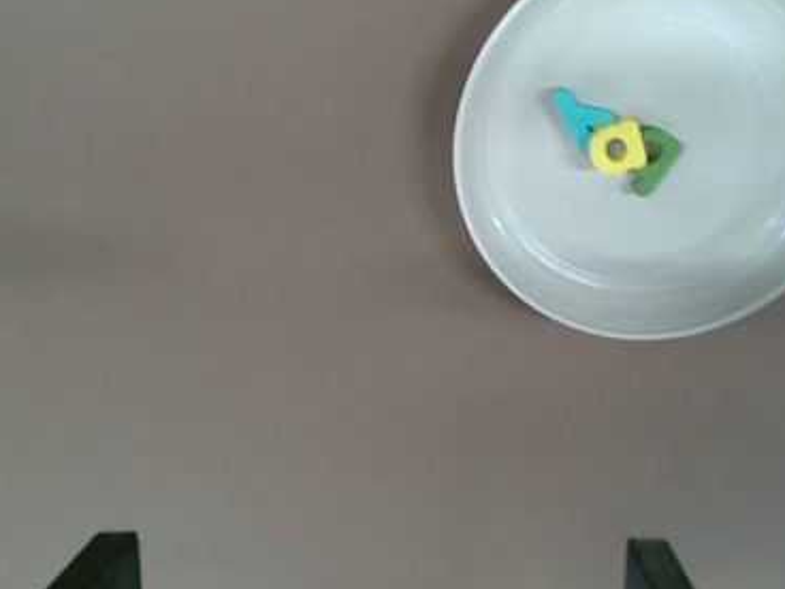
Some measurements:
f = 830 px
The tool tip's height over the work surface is 267 mm.
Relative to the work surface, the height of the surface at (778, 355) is 0 mm.
